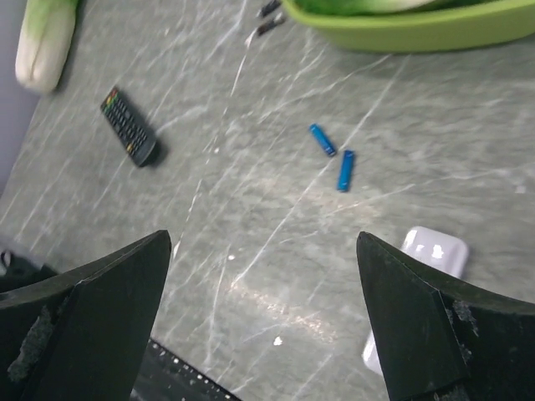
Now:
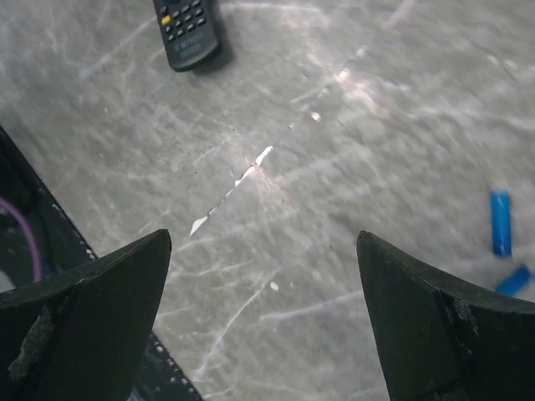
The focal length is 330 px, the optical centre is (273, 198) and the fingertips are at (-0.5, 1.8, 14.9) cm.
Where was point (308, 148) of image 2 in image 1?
[219, 167]
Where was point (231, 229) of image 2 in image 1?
[195, 238]
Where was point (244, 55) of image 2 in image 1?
[174, 145]
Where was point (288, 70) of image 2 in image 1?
[196, 139]
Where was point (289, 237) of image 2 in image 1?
[228, 220]
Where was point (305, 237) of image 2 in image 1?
[236, 214]
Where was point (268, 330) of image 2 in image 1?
[240, 292]
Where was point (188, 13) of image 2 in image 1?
[139, 138]
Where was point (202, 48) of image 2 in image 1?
[148, 149]
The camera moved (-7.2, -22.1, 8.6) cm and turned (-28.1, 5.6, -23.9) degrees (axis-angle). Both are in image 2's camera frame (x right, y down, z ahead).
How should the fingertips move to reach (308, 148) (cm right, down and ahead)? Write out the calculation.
In image 1: (219, 167)
Lens distortion: small
Corrected for the turn = (219, 167) rotated by (28.1, -5.6, 23.9) degrees = (231, -52)
Shift in y = -52 − 148 = -200 px
Pixels from centre = -52 − 198 = -250 px
Depth = (focal length × move down − pixels from centre × move ahead) ÷ shift = (330 × (-22.1) − (-250) × 8.6) ÷ (-200) = (-7293 − (-2150)) ÷ (-200) = -5143 ÷ (-200) = 25.7 cm
Right of the camera = (x − centre x) × depth ÷ focal length = (308 − 273) × 25.7 ÷ 330 = 2.7 cm
Down from the camera = (y − centre y) × depth ÷ focal length = (148 − 198) × 25.7 ÷ 330 = -3.9 cm
From the fingertips = (right, down, depth) − fingertips = (2.7, -3.9, 25.7) − (-0.5, 1.8, 14.9) = (3.2, -5.7, 10.8) cm
Between the fingers? no
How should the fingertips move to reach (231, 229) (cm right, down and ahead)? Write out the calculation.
In image 1: (195, 238)
Lens distortion: small
Corrected for the turn = (195, 238) rotated by (28.1, -5.6, 23.9) degrees = (177, 25)
Shift in y = 25 − 229 = -204 px
Pixels from centre = 25 − 198 = -173 px
Depth = (focal length × move down − pixels from centre × move ahead) ÷ shift = (330 × (-22.1) − (-173) × 8.6) ÷ (-204) = (-7293 − (-1487.8)) ÷ (-204) = -5805.2 ÷ (-204) = 28.5 cm
Right of the camera = (x − centre x) × depth ÷ focal length = (231 − 273) × 28.5 ÷ 330 = -3.6 cm
Down from the camera = (y − centre y) × depth ÷ focal length = (229 − 198) × 28.5 ÷ 330 = 2.7 cm
From the fingertips = (right, down, depth) − fingertips = (-3.6, 2.7, 28.5) − (-0.5, 1.8, 14.9) = (-3.1, 0.9, 13.6) cm
Between the fingers? no
